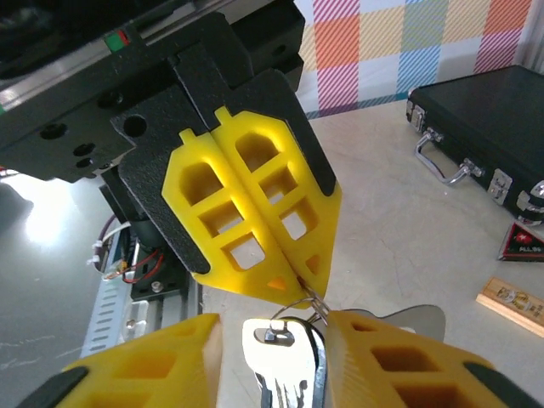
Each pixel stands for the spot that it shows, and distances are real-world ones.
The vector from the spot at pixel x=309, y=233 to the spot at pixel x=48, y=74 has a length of 8.1 cm.
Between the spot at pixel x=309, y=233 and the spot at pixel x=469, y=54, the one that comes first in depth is the spot at pixel x=309, y=233.
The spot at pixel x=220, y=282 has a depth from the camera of 9.5 cm.
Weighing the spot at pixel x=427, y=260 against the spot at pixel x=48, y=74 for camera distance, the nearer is the spot at pixel x=48, y=74.
